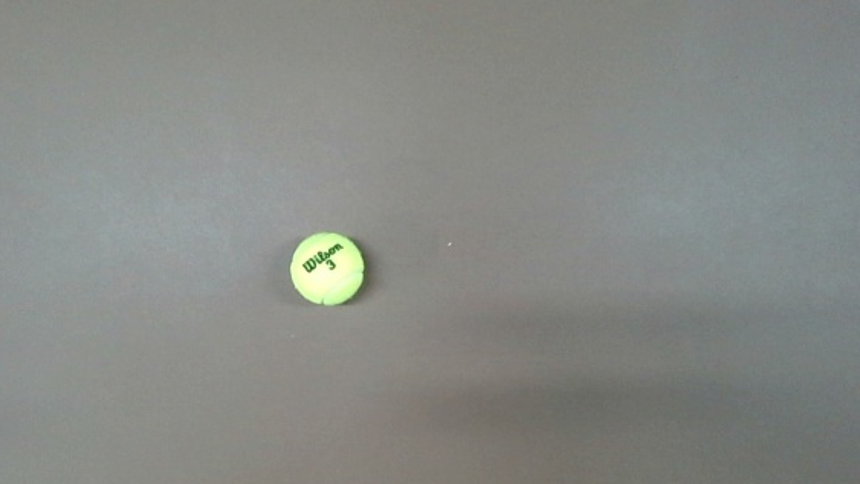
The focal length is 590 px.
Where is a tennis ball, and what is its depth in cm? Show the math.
Location: (329, 263)
Endpoints: (290, 268), (364, 268)
Size in the image = 364 - 290 = 74 px
Physical size ≈ 6.8 cm
Distance from the camera = focal length · physical size / size in the image = 590 · 6.8 / 74 = 54.2 cm
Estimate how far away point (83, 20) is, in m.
0.575
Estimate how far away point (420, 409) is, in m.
0.611
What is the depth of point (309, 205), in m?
0.591
